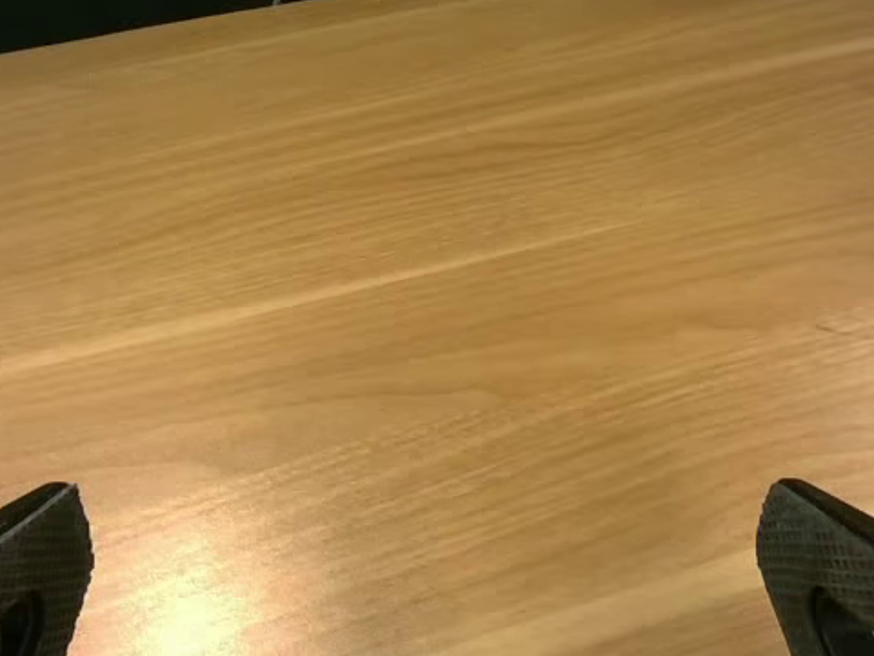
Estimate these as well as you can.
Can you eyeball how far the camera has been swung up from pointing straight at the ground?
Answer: 44°
